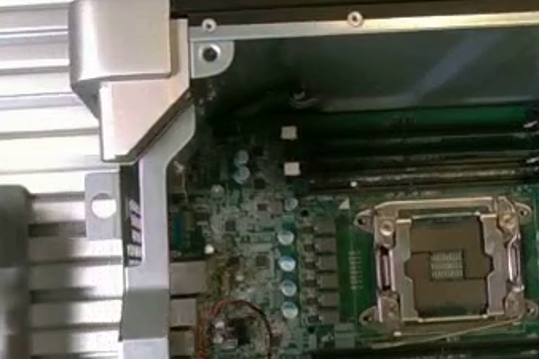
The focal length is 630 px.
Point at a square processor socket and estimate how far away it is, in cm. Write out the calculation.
Position in the image: (447, 252)
Opposite edges: (376, 267), (522, 259)
Apparent span = √((522 − 376)² + (267 − 259)²) = 146 px
Actual span ≈ 8.4 cm
Depth = focal length × actual span ÷ apparent span = 630 × 8.4 ÷ 146 = 36.2 cm
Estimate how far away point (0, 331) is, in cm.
37.1
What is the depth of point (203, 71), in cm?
21.5
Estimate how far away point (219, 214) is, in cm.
36.2
